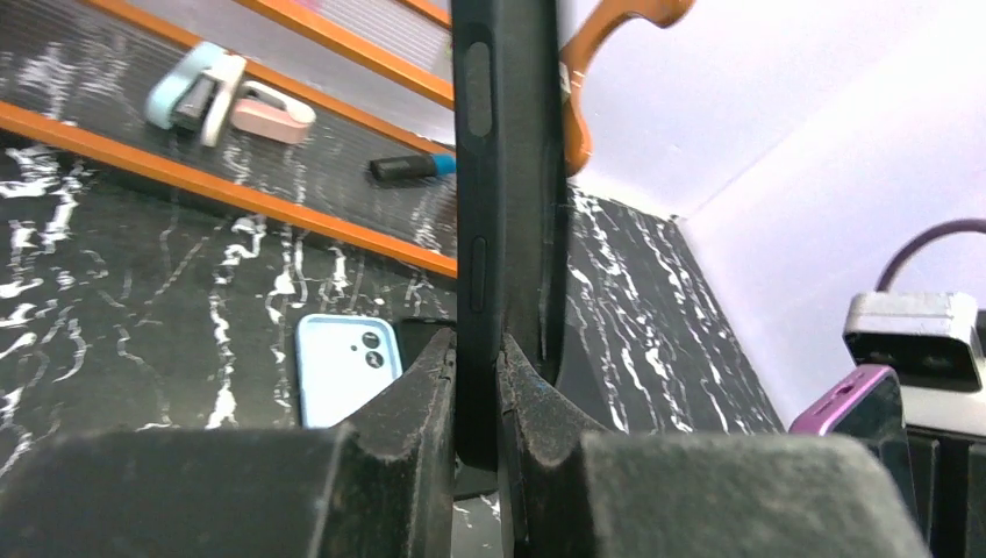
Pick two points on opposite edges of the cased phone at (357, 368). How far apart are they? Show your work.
True span ≈ 8.1 cm
Opposite edges: (298, 372), (401, 366)
Span in the image = √((401 − 298)² + (372 − 366)²) = 103 px
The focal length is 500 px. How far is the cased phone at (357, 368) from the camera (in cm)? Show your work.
Depth = focal length × true span / span in the image = 500 × 8.1 / 103 = 39.3 cm
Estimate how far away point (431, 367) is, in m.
0.110
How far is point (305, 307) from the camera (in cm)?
39.1
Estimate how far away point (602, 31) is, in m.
0.447
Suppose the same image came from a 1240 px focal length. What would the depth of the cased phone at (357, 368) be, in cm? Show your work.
Depth = focal length × true span / span in the image = 1240 × 8.1 / 103 = 97.5 cm
